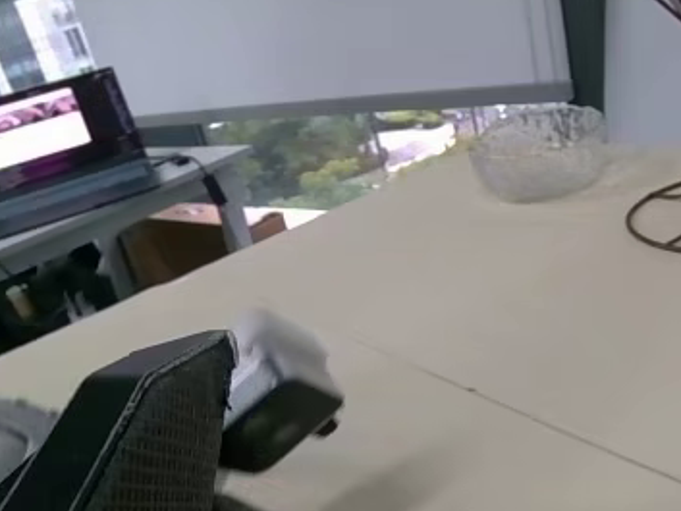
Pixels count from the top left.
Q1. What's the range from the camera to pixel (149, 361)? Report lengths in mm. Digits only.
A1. 85

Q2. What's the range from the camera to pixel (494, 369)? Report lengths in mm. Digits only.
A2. 403

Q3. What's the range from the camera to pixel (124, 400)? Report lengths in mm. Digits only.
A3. 75

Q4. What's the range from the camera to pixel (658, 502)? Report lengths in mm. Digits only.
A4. 275

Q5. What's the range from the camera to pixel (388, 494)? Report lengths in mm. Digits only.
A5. 331

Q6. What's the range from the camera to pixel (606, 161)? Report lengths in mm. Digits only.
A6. 690

